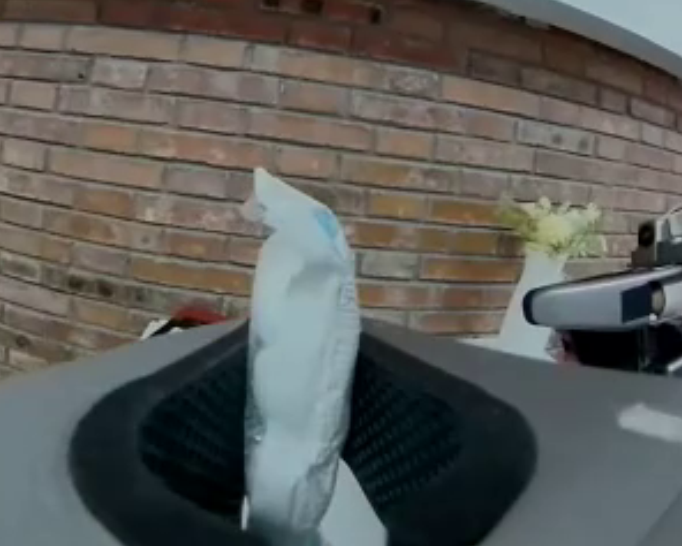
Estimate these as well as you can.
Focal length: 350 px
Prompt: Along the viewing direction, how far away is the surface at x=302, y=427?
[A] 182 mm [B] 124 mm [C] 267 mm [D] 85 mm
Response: [D] 85 mm

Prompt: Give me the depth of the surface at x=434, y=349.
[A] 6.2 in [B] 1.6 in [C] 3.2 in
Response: [C] 3.2 in

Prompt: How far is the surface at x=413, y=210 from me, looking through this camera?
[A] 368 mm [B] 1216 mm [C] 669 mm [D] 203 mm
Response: [C] 669 mm

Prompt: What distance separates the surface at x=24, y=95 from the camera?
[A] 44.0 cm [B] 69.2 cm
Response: [A] 44.0 cm

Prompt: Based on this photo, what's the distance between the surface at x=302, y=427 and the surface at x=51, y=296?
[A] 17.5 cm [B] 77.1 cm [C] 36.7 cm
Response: [B] 77.1 cm

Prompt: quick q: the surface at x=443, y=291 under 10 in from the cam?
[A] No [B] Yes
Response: [A] No

